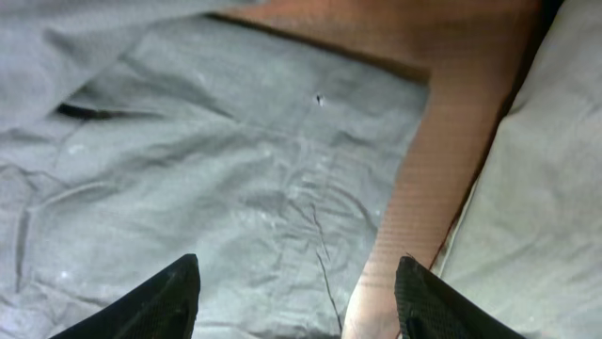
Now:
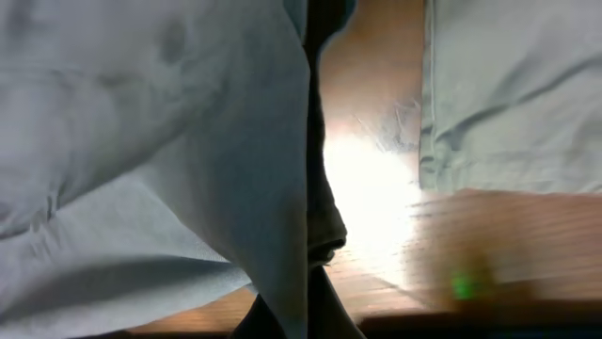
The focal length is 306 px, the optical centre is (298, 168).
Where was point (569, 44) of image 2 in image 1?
[512, 325]
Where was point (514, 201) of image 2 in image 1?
out of view
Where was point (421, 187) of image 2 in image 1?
out of view
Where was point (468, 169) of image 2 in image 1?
out of view
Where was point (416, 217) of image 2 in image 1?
out of view
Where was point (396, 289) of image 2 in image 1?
out of view
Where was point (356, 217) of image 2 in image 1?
out of view
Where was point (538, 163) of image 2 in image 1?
out of view
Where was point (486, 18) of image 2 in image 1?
[470, 292]
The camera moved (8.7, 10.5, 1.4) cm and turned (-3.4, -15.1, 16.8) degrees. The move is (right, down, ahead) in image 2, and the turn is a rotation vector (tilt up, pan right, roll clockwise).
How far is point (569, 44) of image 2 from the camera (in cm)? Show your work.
Same point in image 1: (512, 325)
Lens distortion: small
With the camera's turn undone = (512, 325) rotated by (3.4, 15.1, -16.8) degrees = (703, 246)
Disparity in y = 246 − 44 = 202 px
Pixels from centre = 246 − 168 = 78 px
Depth = (focal length × move down − pixels from centre × move ahead) ÷ disparity = (306 × 10.5 − 78 × 1.4) ÷ 202 = (3213 − 109.2) ÷ 202 = 3103.8 ÷ 202 = 15.4 cm
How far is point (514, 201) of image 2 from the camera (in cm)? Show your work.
Same point in image 1: out of view, so can't triangulate
Depth by eye ≈ 19.2 cm
